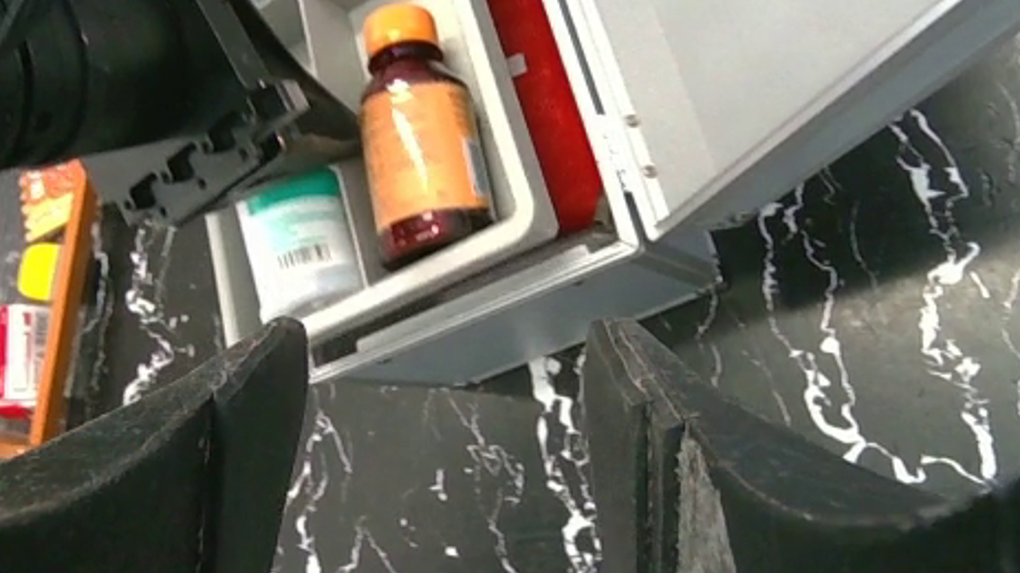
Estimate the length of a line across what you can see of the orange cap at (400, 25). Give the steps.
Real span ≈ 2.6 cm
Edges: (364, 33), (433, 19)
Span in the image = √((433 - 364)² + (33 - 19)²) = 70 px
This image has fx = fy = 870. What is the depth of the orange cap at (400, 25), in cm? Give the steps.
Distance = focal length × real span / span in the image = 870 × 2.6 / 70 = 32.3 cm
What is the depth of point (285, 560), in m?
0.509
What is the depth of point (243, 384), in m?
0.107
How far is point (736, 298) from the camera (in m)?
0.399
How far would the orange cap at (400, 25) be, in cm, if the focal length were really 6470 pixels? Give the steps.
Distance = focal length × real span / span in the image = 6470 × 2.6 / 70 = 240.3 cm
